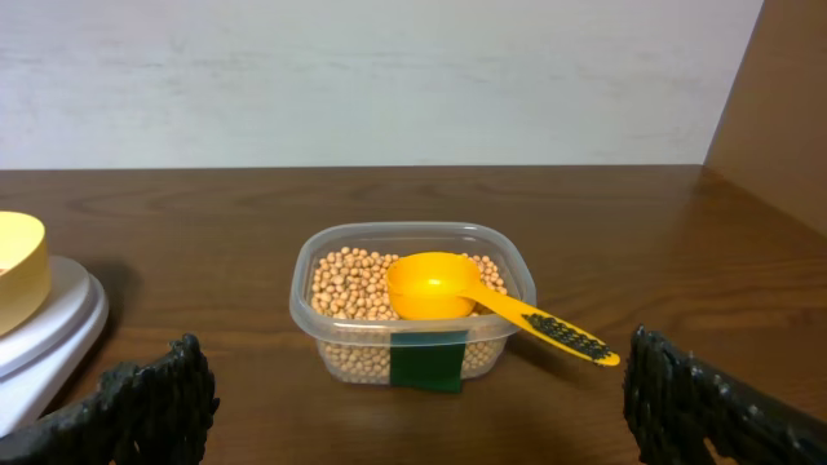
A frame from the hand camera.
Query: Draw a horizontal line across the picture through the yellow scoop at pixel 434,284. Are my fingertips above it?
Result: no
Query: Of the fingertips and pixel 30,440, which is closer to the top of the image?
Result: the fingertips
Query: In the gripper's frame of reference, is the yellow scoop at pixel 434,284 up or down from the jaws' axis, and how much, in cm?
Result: down by 8 centimeters
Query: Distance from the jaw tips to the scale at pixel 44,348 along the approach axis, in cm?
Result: 14 centimeters
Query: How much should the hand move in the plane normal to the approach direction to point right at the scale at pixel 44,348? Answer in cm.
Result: left by 24 centimeters / down by 11 centimeters
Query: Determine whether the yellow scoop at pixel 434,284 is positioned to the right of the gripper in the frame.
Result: yes
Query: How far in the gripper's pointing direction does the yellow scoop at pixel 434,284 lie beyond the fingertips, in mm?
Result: 173 millimeters
